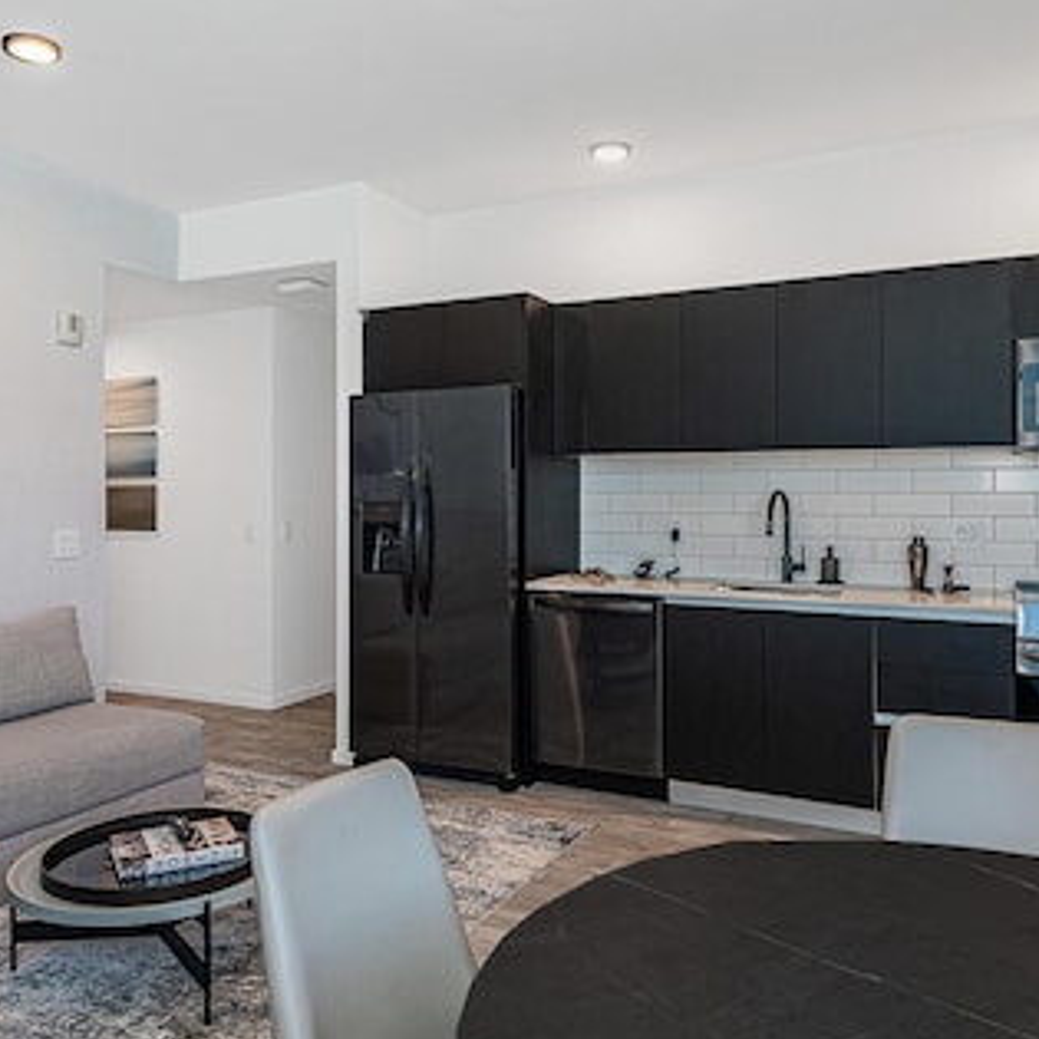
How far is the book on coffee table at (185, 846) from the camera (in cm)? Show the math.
Endpoints: (107, 860), (246, 840)
Actual size ~ 38.2 cm
Size in pixels = sqrt((246 - 107)**2 + (860 - 840)**2) = 140 px
Focal length ~ 970 px
Distance from the camera = focal length * actual size / size in pixels = 970 * 38.2 / 140 = 264.7 cm
